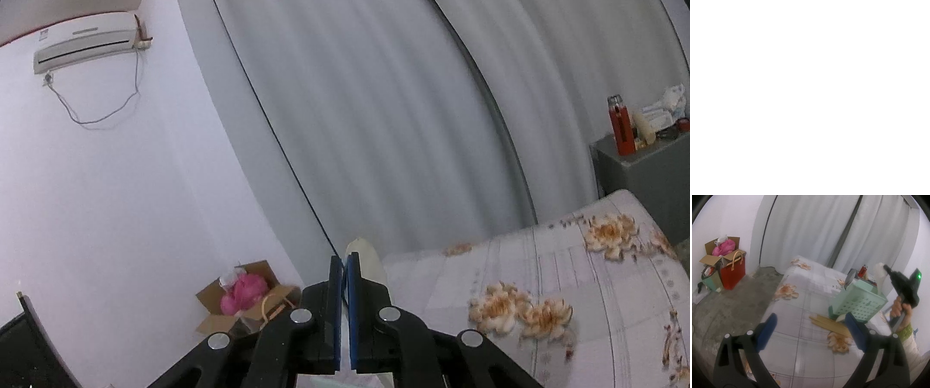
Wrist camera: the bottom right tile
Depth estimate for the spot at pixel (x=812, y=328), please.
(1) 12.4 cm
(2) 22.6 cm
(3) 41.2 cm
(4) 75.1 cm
2
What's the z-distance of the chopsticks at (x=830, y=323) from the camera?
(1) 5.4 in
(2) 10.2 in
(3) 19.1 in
2
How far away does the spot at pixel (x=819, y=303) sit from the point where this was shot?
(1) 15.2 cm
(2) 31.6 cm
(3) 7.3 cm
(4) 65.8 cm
2
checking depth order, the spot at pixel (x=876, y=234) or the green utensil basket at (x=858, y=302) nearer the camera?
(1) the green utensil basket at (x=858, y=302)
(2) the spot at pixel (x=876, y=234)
1
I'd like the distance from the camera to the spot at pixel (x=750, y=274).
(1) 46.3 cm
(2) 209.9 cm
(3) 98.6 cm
3
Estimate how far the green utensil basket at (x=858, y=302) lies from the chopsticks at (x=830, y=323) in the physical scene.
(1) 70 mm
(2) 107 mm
2
